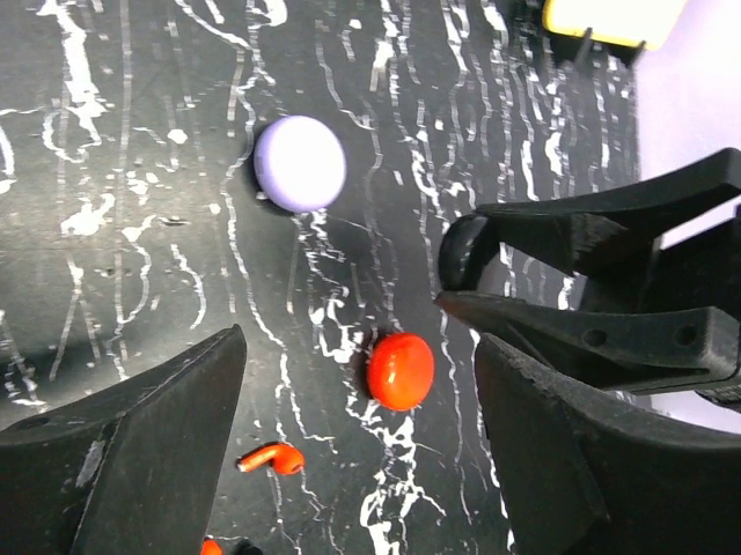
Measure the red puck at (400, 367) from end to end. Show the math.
Physical size ~ 4.8 cm
Edge pixels: (400, 333), (400, 411)
Size in pixels = 411 - 333 = 78 px
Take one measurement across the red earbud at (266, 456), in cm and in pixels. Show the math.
Physical size ~ 3.2 cm
Edge pixels: (242, 455), (304, 459)
Size in pixels = sqrt((304 - 242)**2 + (459 - 455)**2) = 62 px
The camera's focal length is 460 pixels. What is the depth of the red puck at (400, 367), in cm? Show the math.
Depth = focal length * physical size / size in pixels = 460 * 4.8 / 78 = 28.3 cm
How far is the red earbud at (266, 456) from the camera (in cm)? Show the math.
Depth = focal length * physical size / size in pixels = 460 * 3.2 / 62 = 23.7 cm
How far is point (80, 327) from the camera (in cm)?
18.3
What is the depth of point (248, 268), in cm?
23.1
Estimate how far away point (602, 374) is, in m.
0.19
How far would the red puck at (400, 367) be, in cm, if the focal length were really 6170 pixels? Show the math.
Depth = focal length * physical size / size in pixels = 6170 * 4.8 / 78 = 379.7 cm
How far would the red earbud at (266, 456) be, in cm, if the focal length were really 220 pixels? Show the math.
Depth = focal length * physical size / size in pixels = 220 * 3.2 / 62 = 11.4 cm
